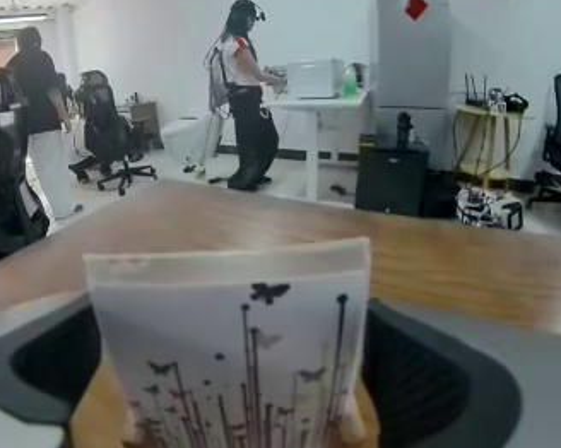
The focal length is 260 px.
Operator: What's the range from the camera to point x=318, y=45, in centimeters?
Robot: That's 212.0 cm.
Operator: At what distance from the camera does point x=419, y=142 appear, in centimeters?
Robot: Around 155.8 cm.
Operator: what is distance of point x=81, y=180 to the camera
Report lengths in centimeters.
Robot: Point x=81, y=180 sits about 242.7 cm away.
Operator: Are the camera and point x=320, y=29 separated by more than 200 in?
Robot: no
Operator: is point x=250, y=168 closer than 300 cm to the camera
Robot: yes
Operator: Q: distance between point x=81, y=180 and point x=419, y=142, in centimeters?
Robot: approx 332.0 cm
